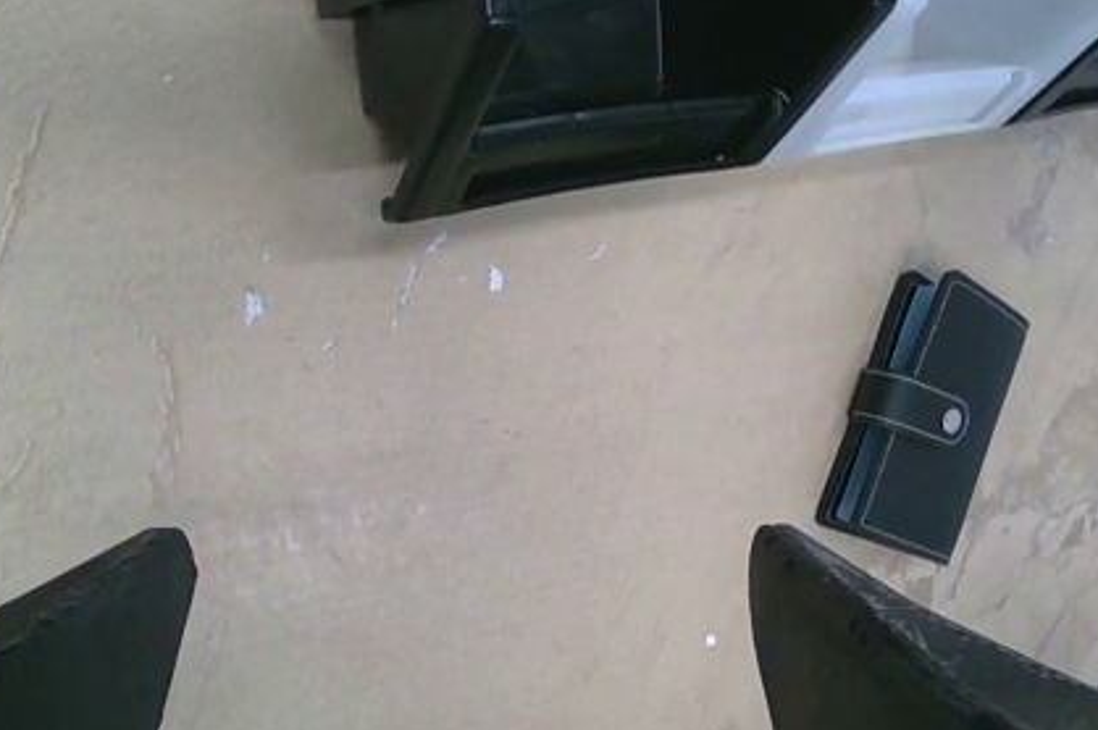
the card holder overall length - 4.2 in.
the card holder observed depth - 15.1 in.
